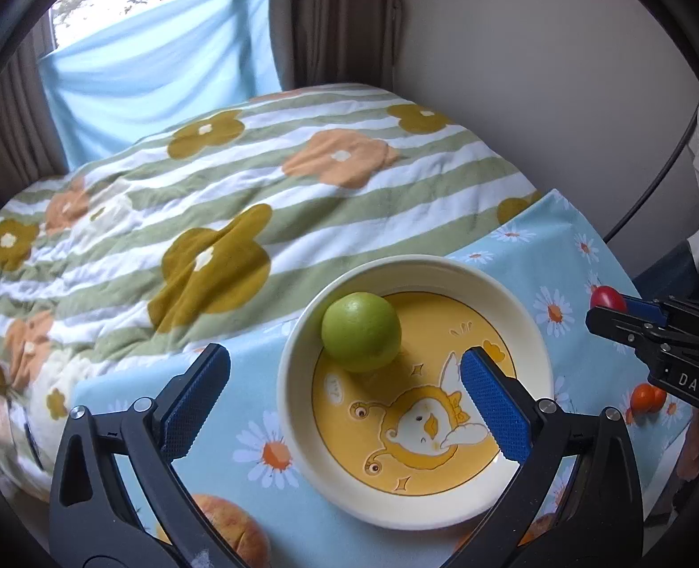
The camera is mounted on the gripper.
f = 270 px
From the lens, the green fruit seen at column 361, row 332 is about 15.9 centimeters away.
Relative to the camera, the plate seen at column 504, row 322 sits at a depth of 20.2 centimeters.
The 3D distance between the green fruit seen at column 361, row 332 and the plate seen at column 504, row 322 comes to 13.0 centimeters.
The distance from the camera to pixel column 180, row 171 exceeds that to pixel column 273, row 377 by 40.2 centimeters.
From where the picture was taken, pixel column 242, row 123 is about 69.4 centimeters away.
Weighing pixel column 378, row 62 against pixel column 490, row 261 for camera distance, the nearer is pixel column 490, row 261.
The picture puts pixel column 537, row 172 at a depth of 70.2 centimeters.
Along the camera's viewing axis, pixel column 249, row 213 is 49.5 centimeters out.
